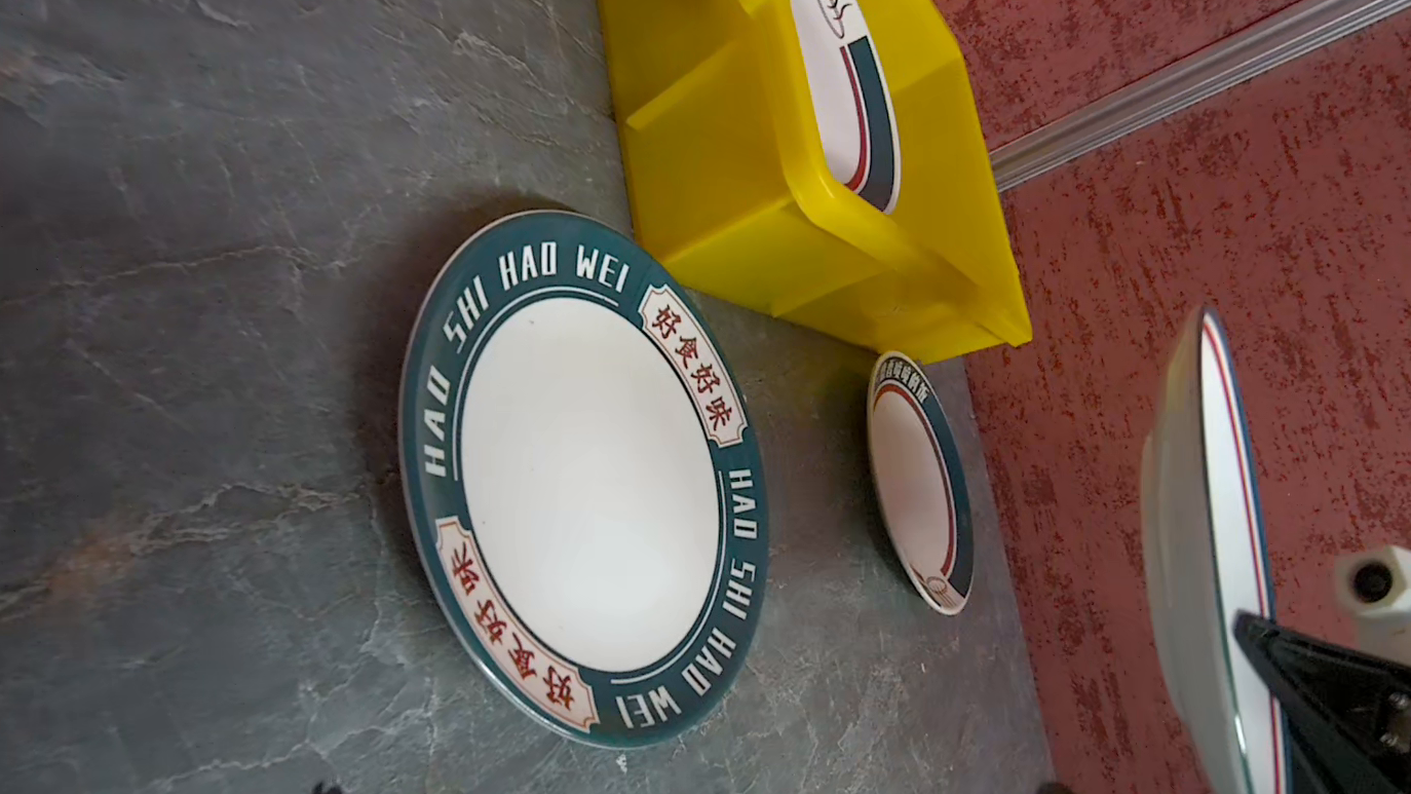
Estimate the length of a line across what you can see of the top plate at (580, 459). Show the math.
Physical size ≈ 17.5 cm
Edges: (532, 213), (633, 744)
Size in pixels = √((633 − 532)² + (744 − 213)²) = 541 px
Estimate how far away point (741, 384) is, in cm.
37.0
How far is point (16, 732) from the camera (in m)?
0.133
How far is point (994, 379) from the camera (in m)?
0.800
